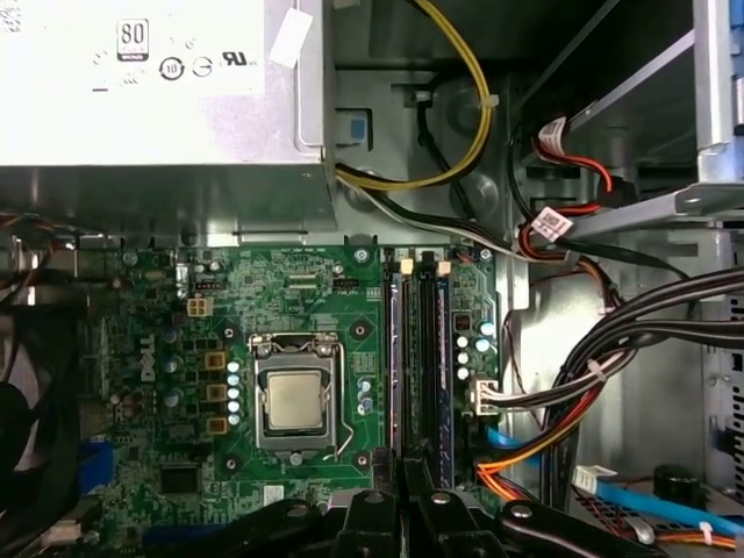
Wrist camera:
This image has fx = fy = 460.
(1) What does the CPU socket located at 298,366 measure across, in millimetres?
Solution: 46
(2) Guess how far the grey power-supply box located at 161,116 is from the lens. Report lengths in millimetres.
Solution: 124
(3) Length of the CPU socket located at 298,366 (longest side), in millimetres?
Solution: 66
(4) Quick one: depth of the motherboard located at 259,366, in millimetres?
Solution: 259
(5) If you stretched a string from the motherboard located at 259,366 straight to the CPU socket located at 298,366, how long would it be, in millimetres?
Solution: 21
